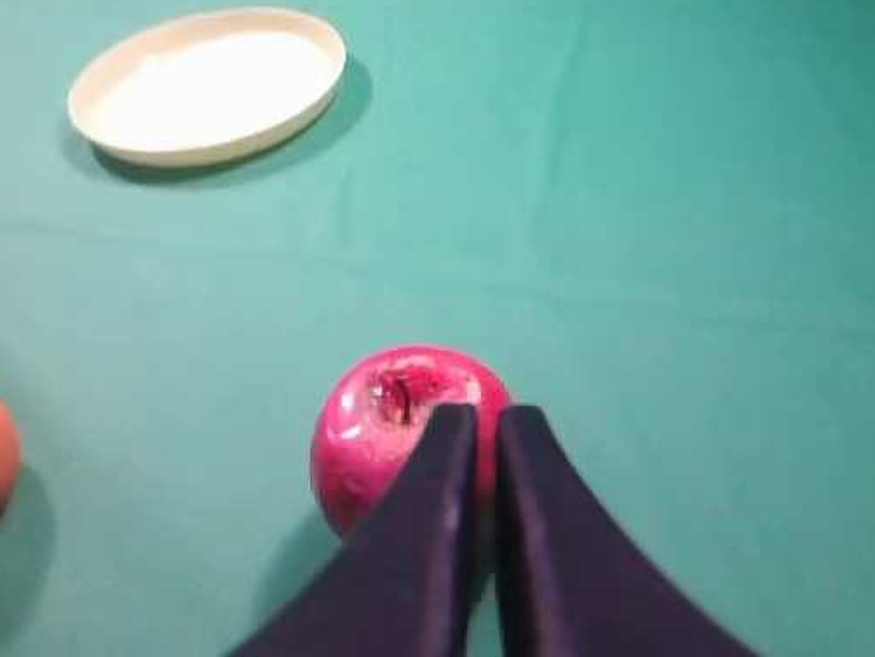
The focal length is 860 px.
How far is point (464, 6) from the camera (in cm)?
67.7
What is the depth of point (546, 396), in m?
0.388
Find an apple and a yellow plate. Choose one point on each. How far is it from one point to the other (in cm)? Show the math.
Apple: at (391, 434), depth ~ 29.7 cm
Yellow plate: at (206, 82), depth ~ 61.6 cm
Difference across the image ~ 23.9 cm
Depth difference = 61.6 - 29.7 = 31.9 cm
Straight-line distance = sqrt(difference across the image**2 + depth difference**2) = sqrt(23.9**2 + 31.9**2) = 39.9 cm
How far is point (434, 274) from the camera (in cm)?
45.2
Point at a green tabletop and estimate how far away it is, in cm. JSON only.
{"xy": [708, 258], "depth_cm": 44.5}
